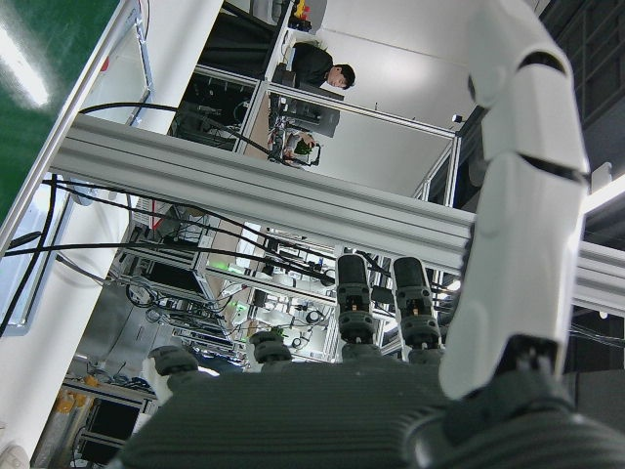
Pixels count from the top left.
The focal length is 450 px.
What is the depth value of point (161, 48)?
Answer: approx. 104.3 centimeters
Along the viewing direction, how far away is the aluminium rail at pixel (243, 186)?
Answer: approx. 44.4 centimeters
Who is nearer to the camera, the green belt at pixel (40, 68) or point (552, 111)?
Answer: point (552, 111)
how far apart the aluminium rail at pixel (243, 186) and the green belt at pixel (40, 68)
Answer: approx. 20.3 centimeters
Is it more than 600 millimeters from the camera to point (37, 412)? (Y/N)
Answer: Y
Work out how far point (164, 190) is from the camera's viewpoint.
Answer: approx. 43.9 centimeters
